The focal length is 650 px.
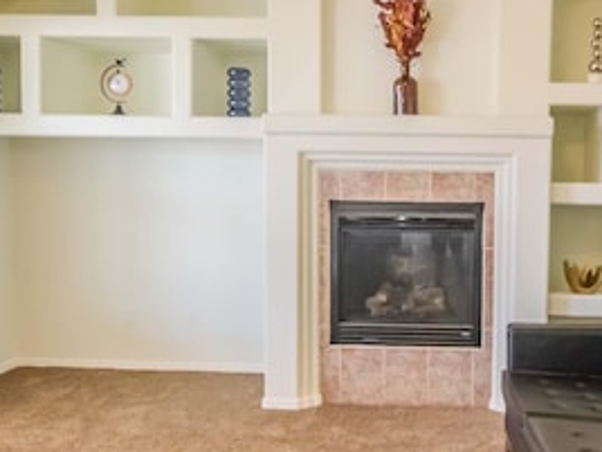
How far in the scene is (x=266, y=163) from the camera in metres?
3.69

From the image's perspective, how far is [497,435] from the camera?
3.17 meters

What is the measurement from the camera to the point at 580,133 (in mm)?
3801

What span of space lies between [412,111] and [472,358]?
1.45 meters

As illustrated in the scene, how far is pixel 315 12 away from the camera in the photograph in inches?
145

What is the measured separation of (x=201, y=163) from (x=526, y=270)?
7.24 ft

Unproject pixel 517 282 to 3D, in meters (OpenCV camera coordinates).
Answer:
(1.23, 0.32, 3.47)

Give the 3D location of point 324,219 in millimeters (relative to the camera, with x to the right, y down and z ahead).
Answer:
(161, -39, 3734)

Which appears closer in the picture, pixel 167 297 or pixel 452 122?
pixel 452 122

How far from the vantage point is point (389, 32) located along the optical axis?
354 cm

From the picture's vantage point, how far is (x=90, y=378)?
4370 millimetres

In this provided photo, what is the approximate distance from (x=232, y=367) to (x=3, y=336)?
4.91 feet

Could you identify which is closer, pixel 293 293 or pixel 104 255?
pixel 293 293

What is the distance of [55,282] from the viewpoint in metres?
4.65

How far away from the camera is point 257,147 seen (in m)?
4.30

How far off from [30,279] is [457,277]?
9.42 ft

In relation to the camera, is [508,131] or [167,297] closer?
[508,131]

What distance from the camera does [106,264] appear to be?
15.0 ft

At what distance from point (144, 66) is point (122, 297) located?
5.05ft

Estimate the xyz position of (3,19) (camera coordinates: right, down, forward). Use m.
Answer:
(-1.67, -1.20, 4.08)

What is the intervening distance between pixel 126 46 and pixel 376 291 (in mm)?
2203
